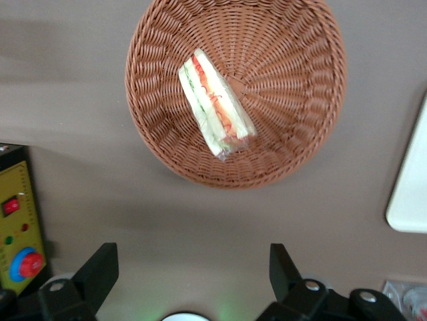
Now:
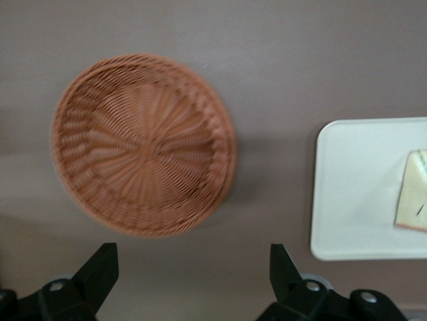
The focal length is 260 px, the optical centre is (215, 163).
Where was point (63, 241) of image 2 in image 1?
[115, 187]
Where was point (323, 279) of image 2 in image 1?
[391, 250]
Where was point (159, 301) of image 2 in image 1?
[211, 258]
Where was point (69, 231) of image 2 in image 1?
[124, 176]
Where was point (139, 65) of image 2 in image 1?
out of view
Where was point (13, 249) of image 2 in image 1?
[60, 190]
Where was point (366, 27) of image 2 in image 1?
out of view
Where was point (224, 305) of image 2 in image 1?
hidden
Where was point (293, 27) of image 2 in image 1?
out of view
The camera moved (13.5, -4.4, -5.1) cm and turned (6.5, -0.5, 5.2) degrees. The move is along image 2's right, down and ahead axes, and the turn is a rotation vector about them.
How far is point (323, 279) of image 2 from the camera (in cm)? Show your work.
In image 1: (391, 250)
Lens distortion: small
Without the rotation = (391, 250) rotated by (-6.5, 0.5, -5.2) degrees = (411, 267)
Disparity in x = 411 - 323 = 88 px
Pixels from centre = 411 - 215 = 196 px
Depth = (focal length × move right - pixels from centre × move ahead) / disparity = (260 × 13.5 - 196 × (-5.1)) / 88 = (3510 - (-999.6)) / 88 = 4509.6 / 88 = 51.2 cm
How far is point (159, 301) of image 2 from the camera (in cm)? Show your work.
In image 1: (211, 258)
Lens distortion: small
Without the rotation = (211, 258) rotated by (-6.5, 0.5, -5.2) degrees = (224, 293)
Disparity in x = 224 - 159 = 65 px
Pixels from centre = 224 - 215 = 9 px
Depth = (focal length × move right - pixels from centre × move ahead) / disparity = (260 × 13.5 - 9 × (-5.1)) / 65 = (3510 - (-45.9)) / 65 = 3555.9 / 65 = 54.7 cm
